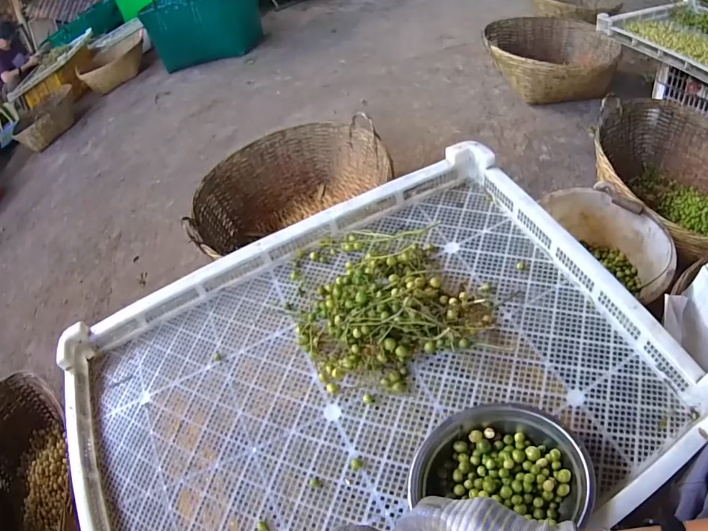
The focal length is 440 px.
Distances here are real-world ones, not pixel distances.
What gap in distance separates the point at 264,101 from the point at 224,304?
1457 mm

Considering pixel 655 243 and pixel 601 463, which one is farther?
pixel 655 243

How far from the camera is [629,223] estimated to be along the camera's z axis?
2.721 ft

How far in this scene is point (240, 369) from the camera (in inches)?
23.89

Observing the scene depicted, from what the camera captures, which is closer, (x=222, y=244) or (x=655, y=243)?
(x=655, y=243)

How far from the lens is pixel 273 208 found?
1.29 metres

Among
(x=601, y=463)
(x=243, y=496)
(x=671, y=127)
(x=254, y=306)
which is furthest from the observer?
(x=671, y=127)

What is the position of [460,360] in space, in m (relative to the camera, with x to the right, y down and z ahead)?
(0.133, 0.121, 0.542)

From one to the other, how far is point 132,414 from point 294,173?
92.0cm

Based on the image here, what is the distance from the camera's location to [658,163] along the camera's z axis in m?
1.09

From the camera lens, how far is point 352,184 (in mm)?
1273

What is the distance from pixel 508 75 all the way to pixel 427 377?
1309mm

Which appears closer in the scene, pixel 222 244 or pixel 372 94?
pixel 222 244

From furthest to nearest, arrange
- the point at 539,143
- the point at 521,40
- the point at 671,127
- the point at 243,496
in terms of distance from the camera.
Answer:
the point at 521,40, the point at 539,143, the point at 671,127, the point at 243,496

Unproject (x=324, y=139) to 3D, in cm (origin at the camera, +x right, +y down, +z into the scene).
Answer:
(-9.6, -36.6, 126.5)

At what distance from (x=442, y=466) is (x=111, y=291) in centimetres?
122.3

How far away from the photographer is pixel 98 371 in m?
0.65

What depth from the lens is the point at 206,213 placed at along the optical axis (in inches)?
45.38

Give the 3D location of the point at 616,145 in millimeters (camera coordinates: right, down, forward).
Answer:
(721, -347, 1049)

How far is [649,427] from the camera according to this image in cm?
41.5

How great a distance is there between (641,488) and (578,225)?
0.69m

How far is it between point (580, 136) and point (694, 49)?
1.782 ft

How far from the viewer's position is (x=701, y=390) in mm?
388
